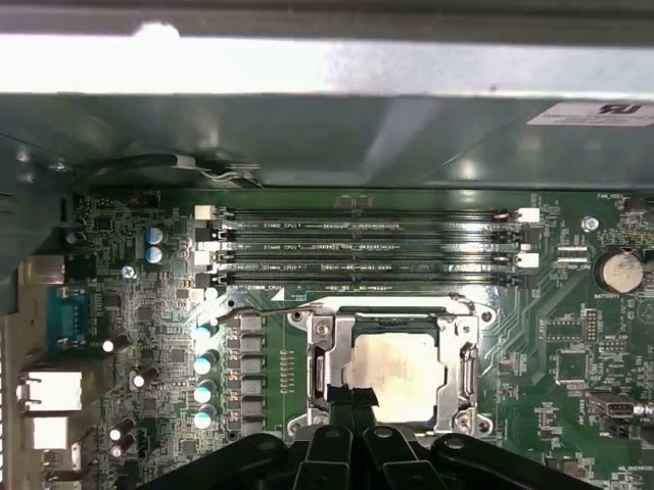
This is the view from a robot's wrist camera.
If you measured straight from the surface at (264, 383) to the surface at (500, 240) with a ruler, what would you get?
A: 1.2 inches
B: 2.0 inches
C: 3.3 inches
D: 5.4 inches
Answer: D: 5.4 inches
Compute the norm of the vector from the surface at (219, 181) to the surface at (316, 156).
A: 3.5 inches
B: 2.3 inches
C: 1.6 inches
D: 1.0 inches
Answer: B: 2.3 inches
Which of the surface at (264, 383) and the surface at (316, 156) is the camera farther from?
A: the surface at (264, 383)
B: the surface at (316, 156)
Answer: A: the surface at (264, 383)
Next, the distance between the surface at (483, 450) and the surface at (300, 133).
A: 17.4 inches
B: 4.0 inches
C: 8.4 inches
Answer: B: 4.0 inches
